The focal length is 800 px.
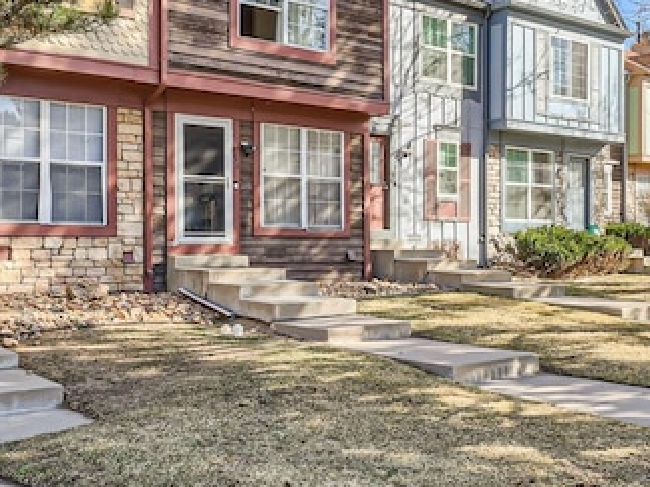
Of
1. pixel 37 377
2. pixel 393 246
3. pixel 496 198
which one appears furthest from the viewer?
pixel 496 198

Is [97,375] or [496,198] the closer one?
[97,375]

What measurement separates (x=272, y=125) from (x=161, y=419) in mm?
7563

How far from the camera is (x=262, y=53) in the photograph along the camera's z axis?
12.0 meters

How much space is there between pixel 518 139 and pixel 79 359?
13.0 meters

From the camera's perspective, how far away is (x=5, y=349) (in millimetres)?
7900

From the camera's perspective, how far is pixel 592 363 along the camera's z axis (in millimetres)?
8103

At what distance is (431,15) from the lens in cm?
1634

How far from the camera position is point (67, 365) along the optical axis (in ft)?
24.2

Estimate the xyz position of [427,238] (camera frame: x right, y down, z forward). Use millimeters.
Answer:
(2072, -118, 16286)

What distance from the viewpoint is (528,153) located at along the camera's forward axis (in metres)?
18.5

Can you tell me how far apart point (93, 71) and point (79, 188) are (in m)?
1.57

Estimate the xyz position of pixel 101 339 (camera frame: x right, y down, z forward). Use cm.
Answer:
(-238, 101, 850)

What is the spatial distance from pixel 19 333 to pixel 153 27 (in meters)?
4.66

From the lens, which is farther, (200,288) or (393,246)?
(393,246)

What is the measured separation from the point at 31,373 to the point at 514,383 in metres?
4.35

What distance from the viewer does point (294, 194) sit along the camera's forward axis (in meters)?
12.9

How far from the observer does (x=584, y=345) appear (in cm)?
902

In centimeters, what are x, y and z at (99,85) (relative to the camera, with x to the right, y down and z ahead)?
(-306, -214, 1059)

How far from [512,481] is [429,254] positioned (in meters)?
10.1

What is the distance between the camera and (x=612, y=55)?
65.0 feet

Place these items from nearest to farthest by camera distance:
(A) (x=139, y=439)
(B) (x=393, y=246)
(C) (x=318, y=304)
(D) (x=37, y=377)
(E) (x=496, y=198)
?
(A) (x=139, y=439), (D) (x=37, y=377), (C) (x=318, y=304), (B) (x=393, y=246), (E) (x=496, y=198)
